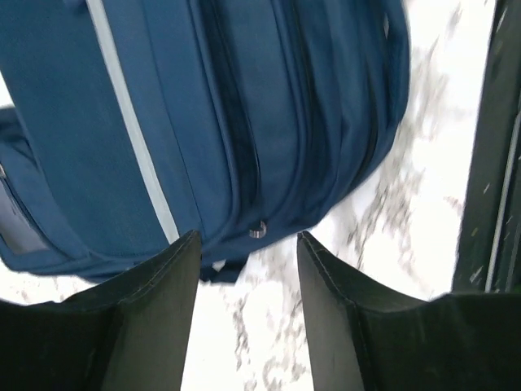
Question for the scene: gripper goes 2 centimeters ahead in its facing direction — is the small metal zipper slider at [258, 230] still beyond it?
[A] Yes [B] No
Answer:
[A] Yes
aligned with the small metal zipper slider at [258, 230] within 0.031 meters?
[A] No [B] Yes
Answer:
[A] No
